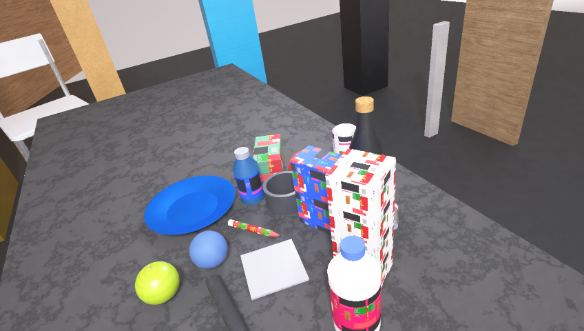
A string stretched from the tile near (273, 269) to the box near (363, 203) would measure 9.4 in.
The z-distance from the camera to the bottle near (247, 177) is 28.9 in.
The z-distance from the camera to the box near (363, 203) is 17.9 in.
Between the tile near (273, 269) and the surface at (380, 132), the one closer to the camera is the tile near (273, 269).
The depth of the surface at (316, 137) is 38.8 in.
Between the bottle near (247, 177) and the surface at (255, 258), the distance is 6.9 in.
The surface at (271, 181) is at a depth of 30.3 in.
